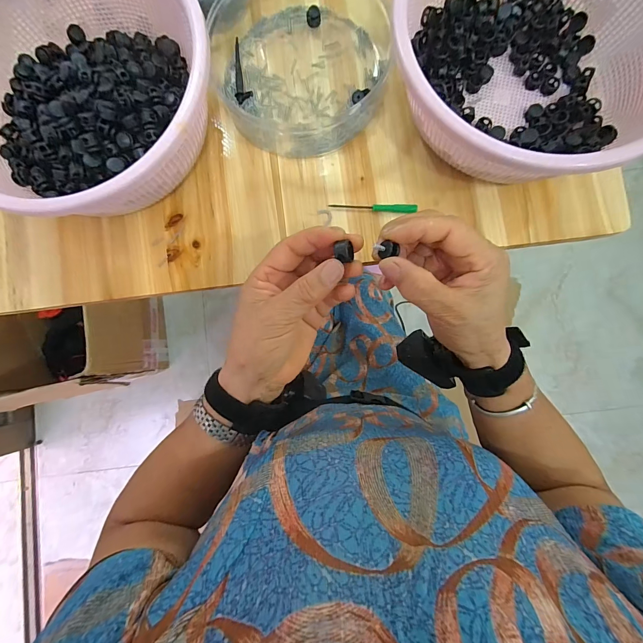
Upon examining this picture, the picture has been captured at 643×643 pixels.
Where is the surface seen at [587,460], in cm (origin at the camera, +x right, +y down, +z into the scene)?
(24.6, 12.9, 30.0)

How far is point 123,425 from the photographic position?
1.16m

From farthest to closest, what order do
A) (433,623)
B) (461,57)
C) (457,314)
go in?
(461,57)
(457,314)
(433,623)

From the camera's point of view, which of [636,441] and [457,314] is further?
[636,441]

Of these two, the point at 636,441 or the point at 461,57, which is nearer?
the point at 461,57

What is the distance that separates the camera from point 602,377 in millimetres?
1124

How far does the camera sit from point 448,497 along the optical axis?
210 millimetres

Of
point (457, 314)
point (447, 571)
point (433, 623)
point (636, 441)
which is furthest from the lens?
point (636, 441)

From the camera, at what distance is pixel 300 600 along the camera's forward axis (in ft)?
0.51

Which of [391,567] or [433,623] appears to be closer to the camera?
[433,623]

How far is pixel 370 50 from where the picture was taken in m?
0.39

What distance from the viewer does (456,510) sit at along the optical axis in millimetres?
201

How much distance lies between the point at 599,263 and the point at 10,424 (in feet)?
6.87

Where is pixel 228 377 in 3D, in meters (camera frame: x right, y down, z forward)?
(-0.072, 0.044, 0.252)

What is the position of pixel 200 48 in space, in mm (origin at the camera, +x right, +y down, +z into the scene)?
(-110, -247, 295)

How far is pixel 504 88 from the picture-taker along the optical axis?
0.38 meters

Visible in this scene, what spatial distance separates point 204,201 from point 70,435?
1203mm

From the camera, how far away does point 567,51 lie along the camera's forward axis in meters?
0.36

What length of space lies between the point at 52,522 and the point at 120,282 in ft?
4.06

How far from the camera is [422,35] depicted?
0.36m

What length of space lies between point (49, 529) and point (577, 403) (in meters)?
1.87

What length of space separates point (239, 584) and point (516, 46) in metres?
0.56

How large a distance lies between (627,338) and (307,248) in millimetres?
1410
